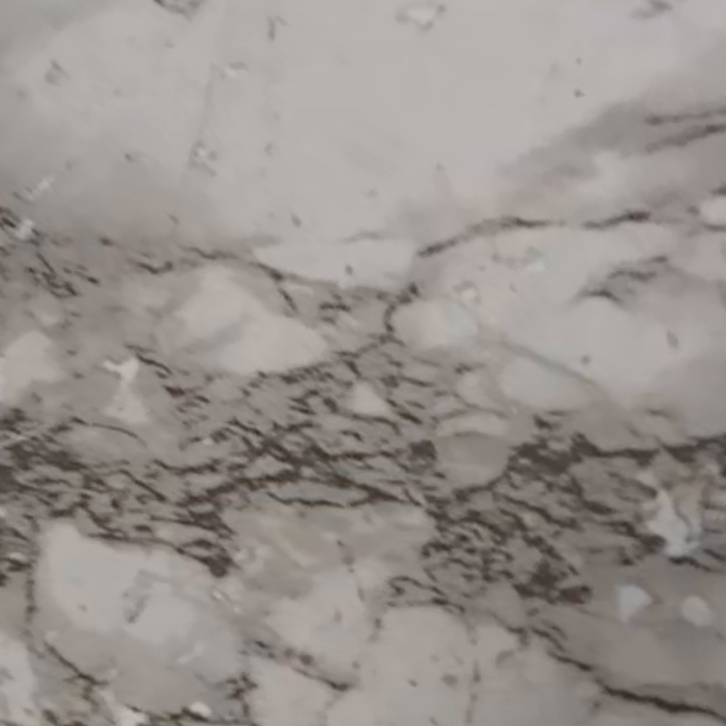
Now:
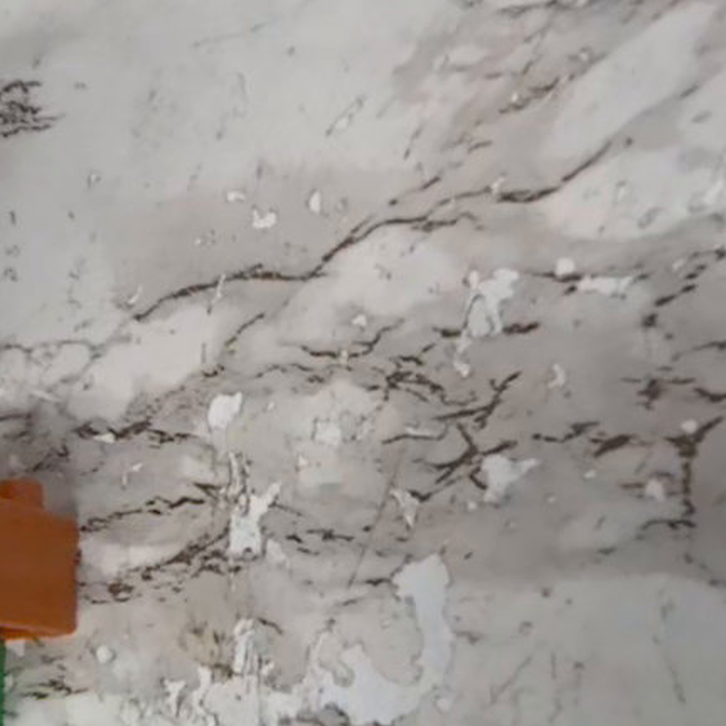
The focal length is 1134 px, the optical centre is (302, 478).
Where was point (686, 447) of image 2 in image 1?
out of view
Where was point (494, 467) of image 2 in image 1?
out of view
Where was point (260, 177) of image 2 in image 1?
out of view
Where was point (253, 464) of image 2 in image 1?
out of view
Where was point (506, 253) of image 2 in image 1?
out of view
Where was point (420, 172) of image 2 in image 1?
out of view
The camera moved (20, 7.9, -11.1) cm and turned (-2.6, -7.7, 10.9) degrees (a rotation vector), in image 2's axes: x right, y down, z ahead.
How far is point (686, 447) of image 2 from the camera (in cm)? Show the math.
Match in image 1: out of view, so can't triangulate
Depth ≈ 15.9 cm
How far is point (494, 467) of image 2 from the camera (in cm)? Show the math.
Match in image 1: out of view, so can't triangulate
Depth ≈ 17.0 cm
